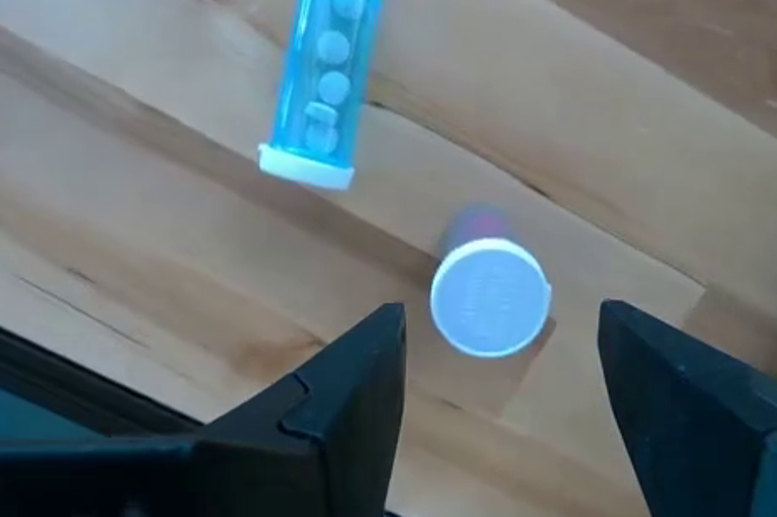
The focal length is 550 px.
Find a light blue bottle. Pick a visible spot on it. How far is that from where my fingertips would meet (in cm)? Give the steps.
Where the fingertips would meet: at (513, 322), depth ≈ 10.9 cm
Light blue bottle: at (307, 152), depth ≈ 16.1 cm
Ahead = object depth − fingertip depth = 16.1 − 10.9 = 5.2 cm
Right of the fingertips ≈ -5.6 cm
Down from the fingertips ≈ -4.1 cm
Total distance = √(ahead² + right² + down²) = √(5.2² + (-5.6)² + (-4.1)²) = 8.7 cm
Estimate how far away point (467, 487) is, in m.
0.20
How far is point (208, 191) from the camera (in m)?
0.18
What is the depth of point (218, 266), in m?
0.18
